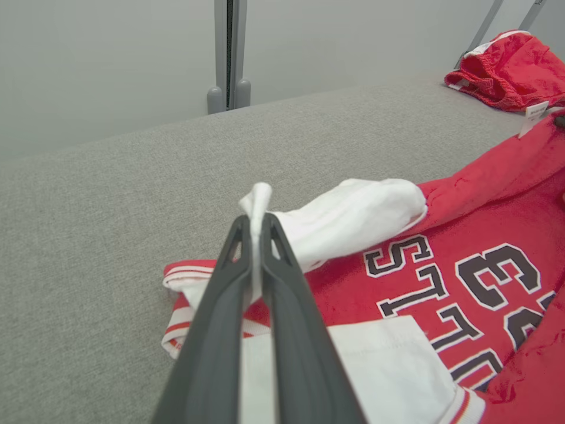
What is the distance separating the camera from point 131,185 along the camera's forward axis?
270 millimetres

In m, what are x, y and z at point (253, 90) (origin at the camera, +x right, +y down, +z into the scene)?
(-0.079, -0.328, 0.759)

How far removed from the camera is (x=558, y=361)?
19.8 cm

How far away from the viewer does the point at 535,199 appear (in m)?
0.311

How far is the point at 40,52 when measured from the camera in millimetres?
441

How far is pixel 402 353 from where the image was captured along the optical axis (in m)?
0.183

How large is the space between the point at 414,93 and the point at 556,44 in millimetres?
1057

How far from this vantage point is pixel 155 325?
18.7 cm

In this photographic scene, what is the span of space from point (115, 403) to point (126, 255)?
102mm

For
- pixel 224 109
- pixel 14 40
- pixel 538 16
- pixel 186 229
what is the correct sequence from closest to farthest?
pixel 186 229, pixel 14 40, pixel 224 109, pixel 538 16

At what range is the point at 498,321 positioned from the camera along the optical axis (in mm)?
220

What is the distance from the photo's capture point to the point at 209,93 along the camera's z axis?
0.671 meters

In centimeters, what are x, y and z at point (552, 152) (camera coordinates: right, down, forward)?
(26.7, -5.9, 29.0)

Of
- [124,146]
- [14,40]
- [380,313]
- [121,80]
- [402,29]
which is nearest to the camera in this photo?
[380,313]

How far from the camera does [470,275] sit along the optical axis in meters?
0.244

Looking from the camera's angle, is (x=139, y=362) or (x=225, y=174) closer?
(x=139, y=362)

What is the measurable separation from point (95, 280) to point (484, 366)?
27.7 cm

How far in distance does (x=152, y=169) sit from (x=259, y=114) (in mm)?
173

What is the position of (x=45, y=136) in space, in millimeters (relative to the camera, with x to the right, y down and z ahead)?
(-483, -154, 536)

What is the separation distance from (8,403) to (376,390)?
211 mm

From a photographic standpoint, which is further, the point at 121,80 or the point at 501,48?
the point at 121,80
